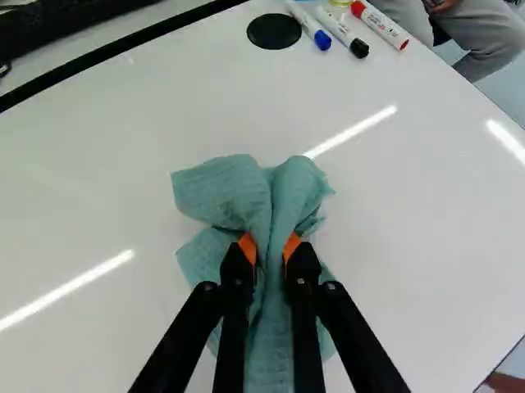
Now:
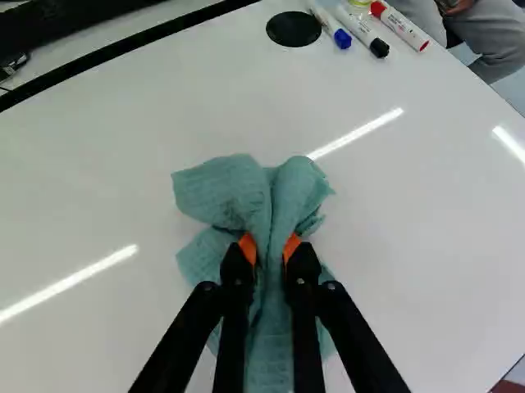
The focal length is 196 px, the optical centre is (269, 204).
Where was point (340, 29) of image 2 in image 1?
[320, 30]
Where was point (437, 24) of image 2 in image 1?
[423, 22]
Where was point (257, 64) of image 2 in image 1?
[237, 67]
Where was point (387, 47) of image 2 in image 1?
[367, 47]
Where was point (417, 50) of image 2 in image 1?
[398, 49]
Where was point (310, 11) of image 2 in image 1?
[290, 13]
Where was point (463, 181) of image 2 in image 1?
[443, 179]
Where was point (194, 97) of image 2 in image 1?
[174, 102]
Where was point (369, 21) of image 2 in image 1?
[349, 21]
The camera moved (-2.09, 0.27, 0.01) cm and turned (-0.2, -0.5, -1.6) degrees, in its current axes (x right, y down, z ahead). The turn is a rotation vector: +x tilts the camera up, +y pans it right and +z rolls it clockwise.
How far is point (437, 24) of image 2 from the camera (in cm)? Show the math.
Match in image 1: (423, 22)
Lens distortion: too large to triangulate
Depth ≈ 63.4 cm
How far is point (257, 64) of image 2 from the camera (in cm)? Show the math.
Match in image 1: (237, 67)
Lens distortion: small
With the camera's turn undone = (237, 67) rotated by (0.2, 0.5, 1.6) degrees = (243, 65)
Parallax in x = 243 - 257 = -14 px
Pixels from centre = 243 - 269 = -26 px
Depth = (focal length · move right - pixels from centre · move ahead) / parallax = (196 · (-2.09) - (-26) · 0.01) / (-14) = (-409.64 - (-0.26)) / (-14) = -409.38 / (-14) = 29.2 cm
